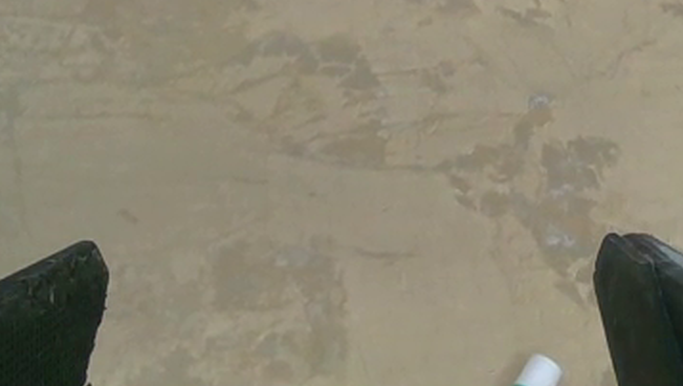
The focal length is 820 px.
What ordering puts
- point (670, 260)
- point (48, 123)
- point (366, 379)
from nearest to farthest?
point (670, 260) < point (366, 379) < point (48, 123)

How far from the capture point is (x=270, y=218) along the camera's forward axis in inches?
19.16

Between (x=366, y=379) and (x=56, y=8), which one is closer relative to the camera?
(x=366, y=379)

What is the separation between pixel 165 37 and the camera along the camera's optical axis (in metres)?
0.532

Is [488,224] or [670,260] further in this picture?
[488,224]

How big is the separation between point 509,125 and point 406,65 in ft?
0.263

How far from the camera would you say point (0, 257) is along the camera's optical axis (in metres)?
0.454

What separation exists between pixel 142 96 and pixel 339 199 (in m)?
0.136

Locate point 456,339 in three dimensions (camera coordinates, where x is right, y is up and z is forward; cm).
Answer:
(6.6, -8.2, 47.0)

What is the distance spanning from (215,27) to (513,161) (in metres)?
0.214

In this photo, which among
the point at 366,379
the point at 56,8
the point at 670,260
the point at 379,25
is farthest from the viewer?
the point at 379,25

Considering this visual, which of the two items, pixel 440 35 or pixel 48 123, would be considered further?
pixel 440 35

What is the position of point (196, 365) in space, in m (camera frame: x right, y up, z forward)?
(-0.074, -0.088, 0.444)

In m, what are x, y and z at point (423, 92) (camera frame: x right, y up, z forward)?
(0.056, 0.067, 0.542)

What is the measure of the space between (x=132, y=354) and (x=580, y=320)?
0.253 meters

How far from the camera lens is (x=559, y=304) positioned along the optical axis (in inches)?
19.26

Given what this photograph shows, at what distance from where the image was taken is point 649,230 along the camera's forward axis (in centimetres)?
52.2

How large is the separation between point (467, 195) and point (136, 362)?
215 millimetres

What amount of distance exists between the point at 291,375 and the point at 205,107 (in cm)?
17.2

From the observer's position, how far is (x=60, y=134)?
0.490m

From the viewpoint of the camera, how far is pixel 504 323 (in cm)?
47.9

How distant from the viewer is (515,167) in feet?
1.730

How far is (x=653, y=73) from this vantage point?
22.95 inches
